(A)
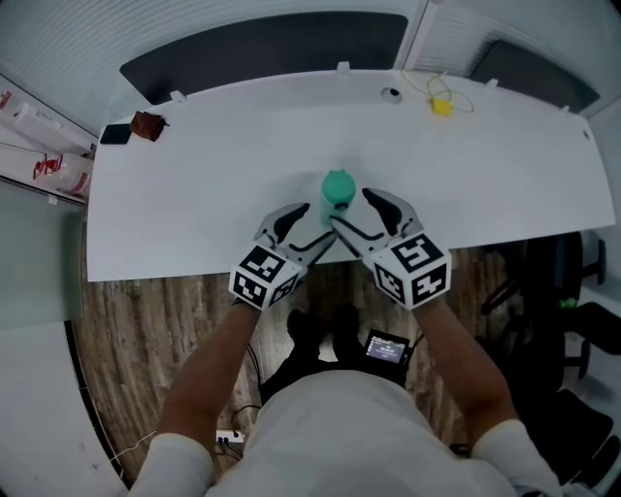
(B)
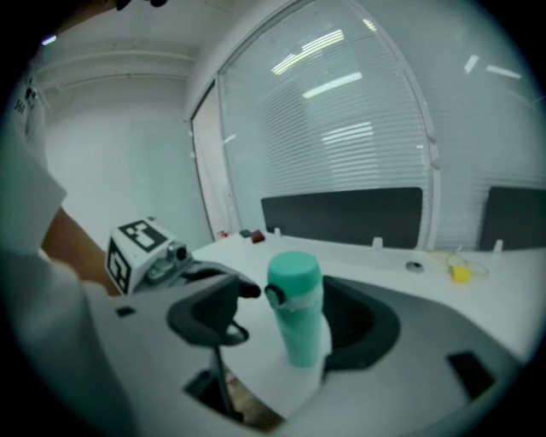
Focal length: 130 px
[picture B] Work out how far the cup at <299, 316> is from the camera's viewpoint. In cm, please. Roughly 11.7 cm.
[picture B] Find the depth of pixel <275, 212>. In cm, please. Roughly 76.6 cm.
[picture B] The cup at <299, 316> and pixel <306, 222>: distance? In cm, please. Roughly 54.6 cm.
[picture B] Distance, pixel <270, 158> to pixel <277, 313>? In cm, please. Roughly 74.9 cm.
